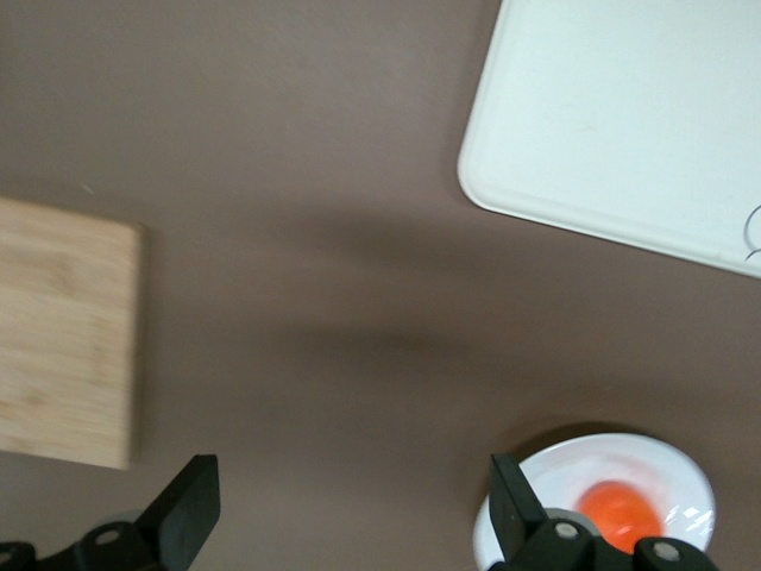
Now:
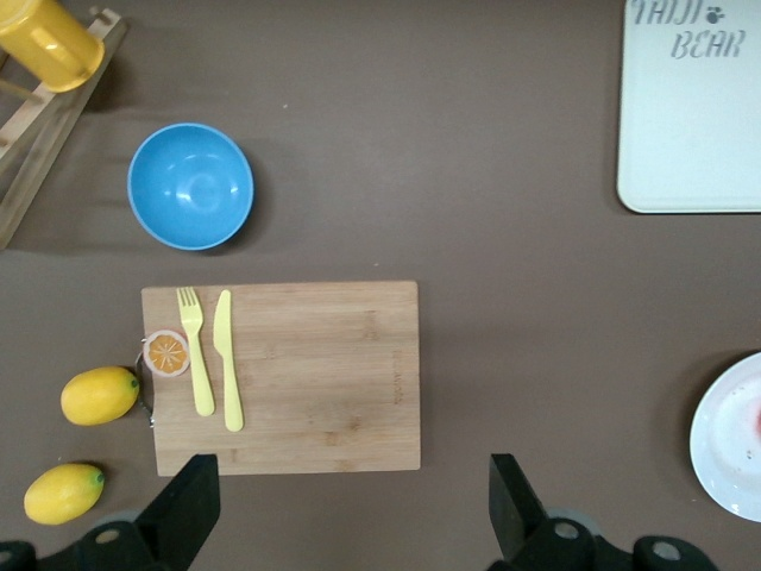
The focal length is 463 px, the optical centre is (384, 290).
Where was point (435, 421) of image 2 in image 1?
[154, 415]
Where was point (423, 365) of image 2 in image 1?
[144, 342]
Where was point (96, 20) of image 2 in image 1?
out of view
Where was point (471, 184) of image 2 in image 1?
[242, 102]
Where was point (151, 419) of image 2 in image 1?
out of view
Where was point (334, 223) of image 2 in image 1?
[23, 109]
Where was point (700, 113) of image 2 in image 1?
[611, 78]
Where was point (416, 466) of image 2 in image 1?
[122, 467]
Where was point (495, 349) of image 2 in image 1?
[245, 343]
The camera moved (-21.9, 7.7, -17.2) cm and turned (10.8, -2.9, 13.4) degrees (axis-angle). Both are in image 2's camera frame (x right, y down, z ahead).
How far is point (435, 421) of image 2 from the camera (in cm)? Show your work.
In image 1: (154, 415)
Lens distortion: small
Corrected for the turn = (154, 415) rotated by (-10.8, 2.9, -13.4) degrees = (212, 562)
Parallax in x = 212 - 435 = -223 px
Pixels from centre = 212 - 384 = -172 px
Depth = (focal length * move right - pixels from centre * move ahead) / parallax = (463 * (-21.9) - (-172) * (-17.2)) / (-223) = (-10139.7 - 2958.4) / (-223) = -13098.1 / (-223) = 58.7 cm
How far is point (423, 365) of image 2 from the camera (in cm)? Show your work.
In image 1: (144, 342)
Lens distortion: small
Corrected for the turn = (144, 342) rotated by (-10.8, 2.9, -13.4) degrees = (191, 484)
Parallax in x = 191 - 423 = -232 px
Pixels from centre = 191 - 384 = -193 px
Depth = (focal length * move right - pixels from centre * move ahead) / parallax = (463 * (-21.9) - (-193) * (-17.2)) / (-232) = (-10139.7 - 3319.6) / (-232) = -13459.3 / (-232) = 58.0 cm
